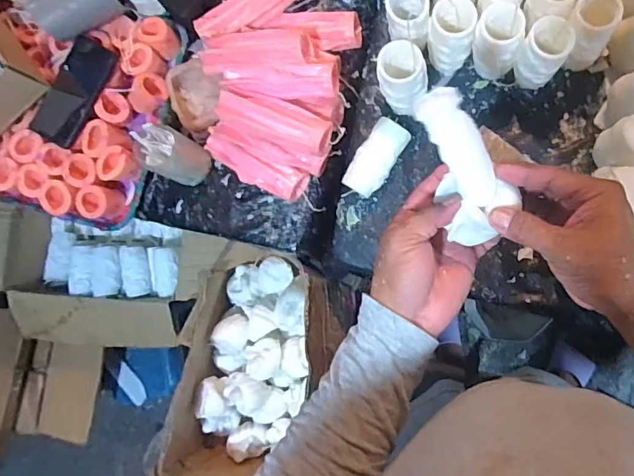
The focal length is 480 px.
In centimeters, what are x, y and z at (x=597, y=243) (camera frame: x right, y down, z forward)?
(20.7, 0.4, 31.9)

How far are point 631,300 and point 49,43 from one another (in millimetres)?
881

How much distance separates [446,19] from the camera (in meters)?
0.62

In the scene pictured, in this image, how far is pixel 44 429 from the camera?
1.30 meters

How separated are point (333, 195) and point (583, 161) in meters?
0.38

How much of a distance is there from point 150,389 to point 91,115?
2.723ft

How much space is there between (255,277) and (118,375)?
64.8 centimetres

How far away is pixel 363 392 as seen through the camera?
37.2 cm

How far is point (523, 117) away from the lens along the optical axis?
65.1cm

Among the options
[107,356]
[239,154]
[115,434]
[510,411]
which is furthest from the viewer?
[115,434]

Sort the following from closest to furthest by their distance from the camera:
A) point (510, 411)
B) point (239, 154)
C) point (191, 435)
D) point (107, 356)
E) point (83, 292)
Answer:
1. point (510, 411)
2. point (239, 154)
3. point (191, 435)
4. point (83, 292)
5. point (107, 356)

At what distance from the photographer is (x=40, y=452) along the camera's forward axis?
1586 mm

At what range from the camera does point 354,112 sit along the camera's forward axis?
72.8 centimetres

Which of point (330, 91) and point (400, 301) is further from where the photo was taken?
point (330, 91)

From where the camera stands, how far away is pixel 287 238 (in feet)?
2.42

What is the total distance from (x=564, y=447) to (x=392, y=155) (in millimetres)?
466

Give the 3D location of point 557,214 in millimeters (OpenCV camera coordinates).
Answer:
(206, -20, 375)

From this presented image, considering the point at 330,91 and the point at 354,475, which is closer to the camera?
the point at 354,475

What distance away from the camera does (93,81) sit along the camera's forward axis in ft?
2.60

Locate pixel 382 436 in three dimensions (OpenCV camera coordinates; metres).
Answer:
(0.054, 0.155, 0.379)

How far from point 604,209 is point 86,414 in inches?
50.00

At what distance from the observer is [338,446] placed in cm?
36.8
